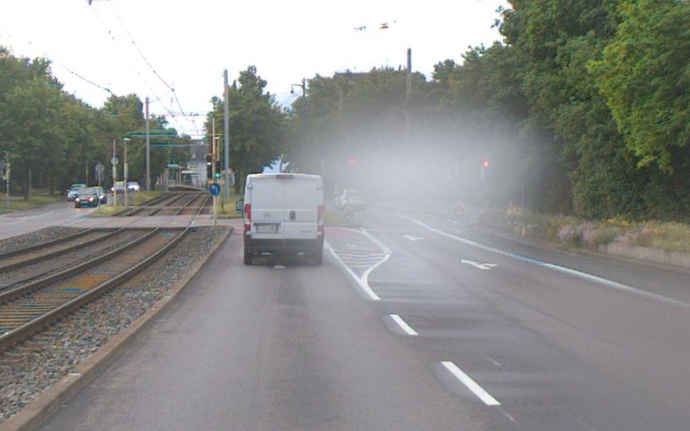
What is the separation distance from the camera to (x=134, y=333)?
52.8 ft

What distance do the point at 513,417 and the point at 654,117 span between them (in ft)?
107

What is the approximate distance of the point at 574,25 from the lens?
60.9 metres

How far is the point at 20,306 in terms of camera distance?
929 inches

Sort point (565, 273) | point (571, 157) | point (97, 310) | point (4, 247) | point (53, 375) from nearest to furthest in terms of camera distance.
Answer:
point (53, 375) < point (97, 310) < point (565, 273) < point (4, 247) < point (571, 157)

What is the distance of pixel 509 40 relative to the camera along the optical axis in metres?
66.3

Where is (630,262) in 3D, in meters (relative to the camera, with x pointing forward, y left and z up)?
(36.13, -7.48, -1.16)

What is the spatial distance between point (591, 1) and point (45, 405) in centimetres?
5081

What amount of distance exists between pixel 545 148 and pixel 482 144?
3.30 meters

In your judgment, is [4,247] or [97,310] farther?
[4,247]

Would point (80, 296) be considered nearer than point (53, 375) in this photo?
No

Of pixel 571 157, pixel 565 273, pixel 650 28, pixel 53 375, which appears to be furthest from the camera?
pixel 571 157

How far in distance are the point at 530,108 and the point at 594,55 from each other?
16.7 metres

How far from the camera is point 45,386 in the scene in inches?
471

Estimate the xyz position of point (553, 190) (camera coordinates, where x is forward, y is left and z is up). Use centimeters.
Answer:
(6604, -1000, 117)

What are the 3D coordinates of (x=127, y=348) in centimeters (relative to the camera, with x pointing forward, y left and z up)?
(1491, 238, -139)

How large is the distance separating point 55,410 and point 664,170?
138ft

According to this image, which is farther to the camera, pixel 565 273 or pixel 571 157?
pixel 571 157

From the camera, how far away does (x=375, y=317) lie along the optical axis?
19896mm

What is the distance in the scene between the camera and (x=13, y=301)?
24.1 metres

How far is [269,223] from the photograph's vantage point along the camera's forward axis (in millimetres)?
33536

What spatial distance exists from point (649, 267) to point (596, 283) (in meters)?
6.28

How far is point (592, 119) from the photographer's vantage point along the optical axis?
53950mm
